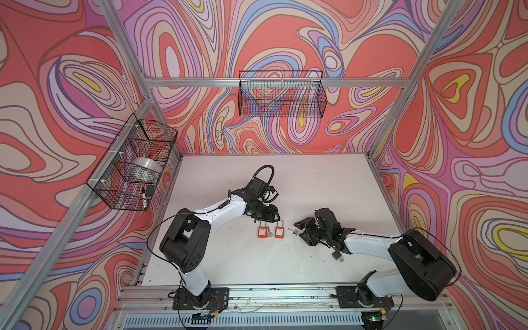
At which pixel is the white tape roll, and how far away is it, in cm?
(147, 170), 71.8 cm
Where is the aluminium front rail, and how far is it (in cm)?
(147, 299), 75.3 cm
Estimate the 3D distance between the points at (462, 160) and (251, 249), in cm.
84.7
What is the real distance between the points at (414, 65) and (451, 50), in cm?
14.5
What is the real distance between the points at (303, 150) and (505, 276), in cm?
93.8
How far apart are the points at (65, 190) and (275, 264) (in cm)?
74.1
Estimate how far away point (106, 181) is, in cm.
66.2
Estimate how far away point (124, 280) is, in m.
0.778
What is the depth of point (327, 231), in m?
0.707
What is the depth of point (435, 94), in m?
0.808
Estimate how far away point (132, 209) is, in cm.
69.5
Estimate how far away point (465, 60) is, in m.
0.686
